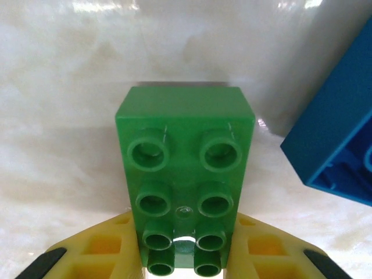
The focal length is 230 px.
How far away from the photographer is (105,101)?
0.07 m

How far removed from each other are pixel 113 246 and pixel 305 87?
78 mm

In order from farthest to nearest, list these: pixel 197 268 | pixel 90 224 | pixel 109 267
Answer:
pixel 90 224
pixel 197 268
pixel 109 267

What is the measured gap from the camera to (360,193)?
0.205 ft

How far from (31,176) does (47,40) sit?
0.05m

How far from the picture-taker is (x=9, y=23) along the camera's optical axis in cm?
6.2

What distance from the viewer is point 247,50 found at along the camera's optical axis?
6.4 cm

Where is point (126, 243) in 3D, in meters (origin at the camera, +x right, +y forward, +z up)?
(-0.017, 0.068, -0.031)

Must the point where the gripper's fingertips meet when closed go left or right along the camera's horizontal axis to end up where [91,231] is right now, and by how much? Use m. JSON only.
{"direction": "left", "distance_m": 0.029}

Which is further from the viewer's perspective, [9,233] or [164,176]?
[9,233]

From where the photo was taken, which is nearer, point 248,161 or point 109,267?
point 109,267

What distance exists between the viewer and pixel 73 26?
62mm

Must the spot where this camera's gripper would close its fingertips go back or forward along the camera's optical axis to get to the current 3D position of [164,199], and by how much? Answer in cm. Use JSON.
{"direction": "back", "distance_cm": 2.8}

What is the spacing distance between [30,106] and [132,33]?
0.138ft

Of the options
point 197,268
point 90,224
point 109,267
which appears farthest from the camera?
point 90,224

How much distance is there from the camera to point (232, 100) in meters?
0.06

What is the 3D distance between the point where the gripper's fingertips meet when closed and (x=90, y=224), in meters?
0.04

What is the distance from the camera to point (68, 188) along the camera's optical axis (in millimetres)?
93

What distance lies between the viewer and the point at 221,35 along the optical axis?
62 millimetres

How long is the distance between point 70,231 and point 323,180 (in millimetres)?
107

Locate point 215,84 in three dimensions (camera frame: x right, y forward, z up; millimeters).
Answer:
(10, 70, 17)

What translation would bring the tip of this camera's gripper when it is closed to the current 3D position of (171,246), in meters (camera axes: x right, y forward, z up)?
(-0.005, -0.015, -0.002)

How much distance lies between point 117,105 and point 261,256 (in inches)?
2.39

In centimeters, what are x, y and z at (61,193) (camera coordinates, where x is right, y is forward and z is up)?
(-5.0, 9.4, -2.2)

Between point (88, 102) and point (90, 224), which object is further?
point (90, 224)

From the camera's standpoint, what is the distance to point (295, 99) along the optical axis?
71 millimetres
